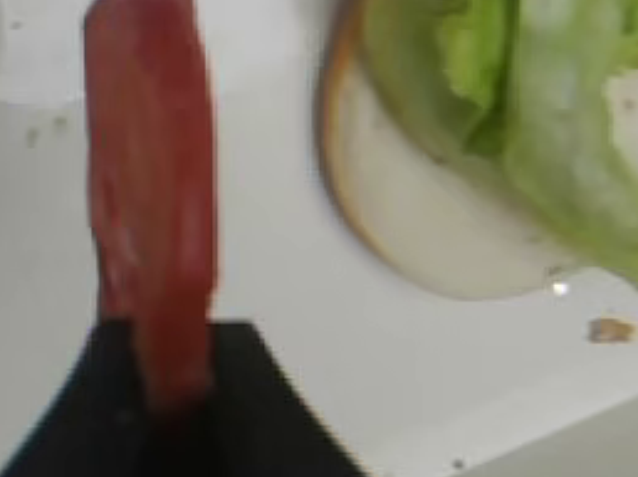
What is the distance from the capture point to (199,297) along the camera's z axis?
103 mm

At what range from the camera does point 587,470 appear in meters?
0.316

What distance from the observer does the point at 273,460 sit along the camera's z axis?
9.0 cm

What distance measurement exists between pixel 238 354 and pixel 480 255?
6.38 inches

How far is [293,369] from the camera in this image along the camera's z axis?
0.276m

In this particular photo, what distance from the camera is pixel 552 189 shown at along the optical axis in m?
0.232

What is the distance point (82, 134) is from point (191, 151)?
13.1cm

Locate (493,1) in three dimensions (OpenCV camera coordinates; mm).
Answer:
(30, -41, 210)

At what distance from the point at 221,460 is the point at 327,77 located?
15.6 centimetres

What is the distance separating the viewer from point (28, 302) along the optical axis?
240 millimetres

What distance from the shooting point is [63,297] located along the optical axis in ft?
0.796

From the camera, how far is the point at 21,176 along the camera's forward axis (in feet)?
0.743

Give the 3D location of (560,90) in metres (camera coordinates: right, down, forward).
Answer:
(0.042, -0.026, 0.218)

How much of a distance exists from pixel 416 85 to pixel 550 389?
118 mm

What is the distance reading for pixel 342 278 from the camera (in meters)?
0.270

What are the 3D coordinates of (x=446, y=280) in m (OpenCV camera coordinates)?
(0.027, 0.009, 0.266)
